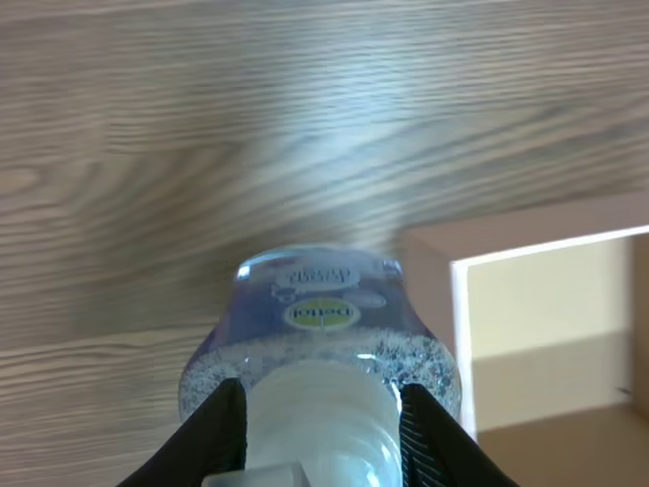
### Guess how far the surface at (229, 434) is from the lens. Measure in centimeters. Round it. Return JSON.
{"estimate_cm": 8}

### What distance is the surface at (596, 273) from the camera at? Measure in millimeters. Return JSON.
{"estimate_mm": 344}

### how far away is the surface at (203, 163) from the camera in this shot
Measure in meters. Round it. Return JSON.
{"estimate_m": 0.30}

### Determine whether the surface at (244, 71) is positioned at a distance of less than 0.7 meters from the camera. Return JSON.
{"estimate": true}

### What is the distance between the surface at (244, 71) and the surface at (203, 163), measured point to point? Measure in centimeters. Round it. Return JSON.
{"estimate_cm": 7}

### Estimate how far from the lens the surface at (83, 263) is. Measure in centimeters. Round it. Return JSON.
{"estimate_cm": 30}

